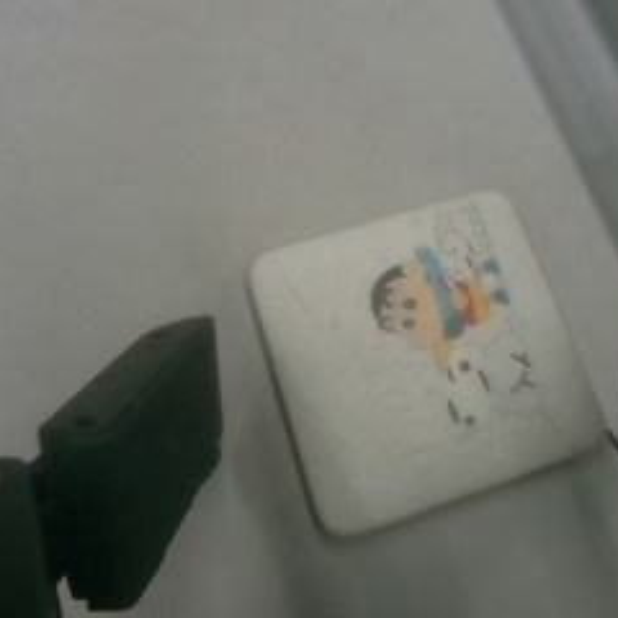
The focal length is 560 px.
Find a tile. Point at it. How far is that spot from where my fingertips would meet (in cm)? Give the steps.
Where the fingertips would meet: at (419, 341), depth: about 11.2 cm
Tile: at (423, 356), depth: about 11.1 cm
Ahead = object depth - fingertip depth = 11.1 - 11.2 = -0.1 cm
Right of the fingertips: about 0.1 cm
Down from the fingertips: about 0.3 cm
Distance = sqrt(ahead^2 + right^2 + down^2) = sqrt((-0.1)^2 + 0.1^2 + 0.3^2) = 0.3 cm
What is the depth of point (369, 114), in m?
0.13
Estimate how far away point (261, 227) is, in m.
0.12
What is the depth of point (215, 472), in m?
0.11
